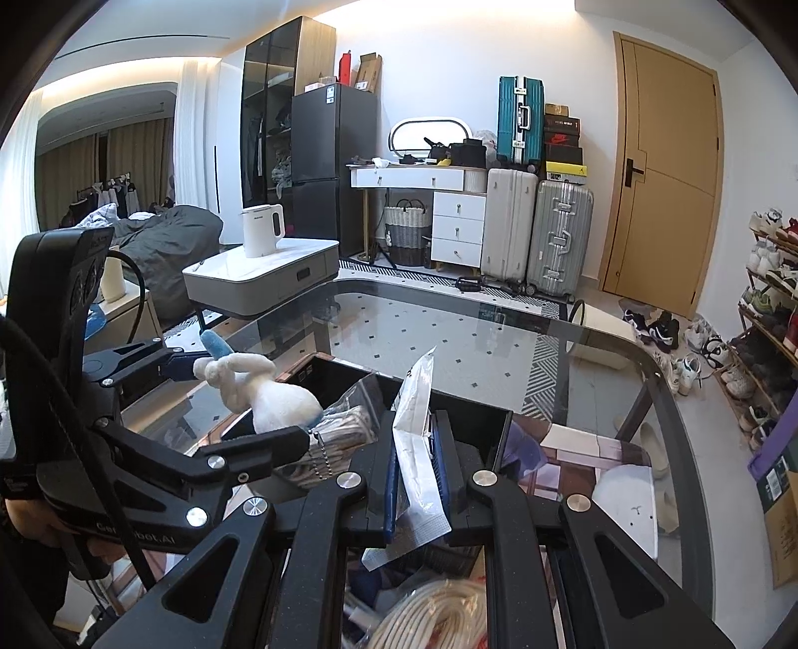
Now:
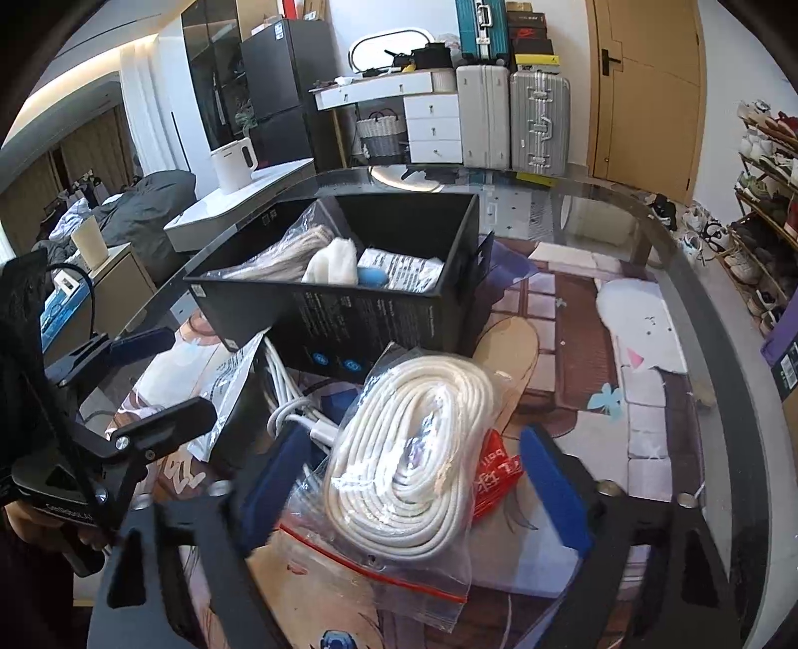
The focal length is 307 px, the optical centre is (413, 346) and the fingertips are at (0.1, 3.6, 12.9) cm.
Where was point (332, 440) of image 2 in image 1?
[368, 628]
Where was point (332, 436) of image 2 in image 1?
[368, 624]
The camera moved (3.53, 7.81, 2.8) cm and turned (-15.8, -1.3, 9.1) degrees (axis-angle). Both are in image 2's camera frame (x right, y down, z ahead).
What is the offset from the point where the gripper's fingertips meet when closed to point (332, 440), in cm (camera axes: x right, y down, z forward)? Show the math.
Same point in image 1: (368, 628)
Lens distortion: noticeable, but triangulation still works here
Corrected for the turn = (368, 628) rotated by (15.8, 1.3, -9.1) degrees = (414, 503)
Disparity in x = 414 - 332 = 82 px
Pixels from centre = 414 - 413 = 1 px
Depth = (focal length · move right - pixels from centre · move ahead) / disparity = (307 · 3.53 - 1 · 2.8) / 82 = (1083.71 - 2.8) / 82 = 1080.91 / 82 = 13.2 cm
Right of the camera ≈ -3.7 cm
Down from the camera ≈ 4.3 cm
Offset = (right, down, depth) - fingertips = (-3.7, 4.3, 13.2) - (0.1, 3.6, 12.9) = (-3.8, 0.7, 0.3) cm
Would closing now pinch that exact spot? maybe
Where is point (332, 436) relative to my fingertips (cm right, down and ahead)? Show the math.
Same point in image 1: (368, 624)
Lens distortion: noticeable, but triangulation still works here
Corrected for the turn = (368, 624) rotated by (15.8, 1.3, -9.1) degrees = (413, 500)
Disparity in x = 413 - 332 = 81 px
Pixels from centre = 413 - 413 = 0 px
Depth = (focal length · move right - pixels from centre · move ahead) / disparity = (307 · 3.53 - 0 · 2.8) / 81 = (1083.71 - 0) / 81 = 1083.71 / 81 = 13.4 cm
Right of the camera ≈ -3.7 cm
Down from the camera ≈ 4.1 cm
Offset = (right, down, depth) - fingertips = (-3.7, 4.1, 13.4) - (0.1, 3.6, 12.9) = (-3.8, 0.5, 0.5) cm
Would closing now pinch that exact spot? maybe
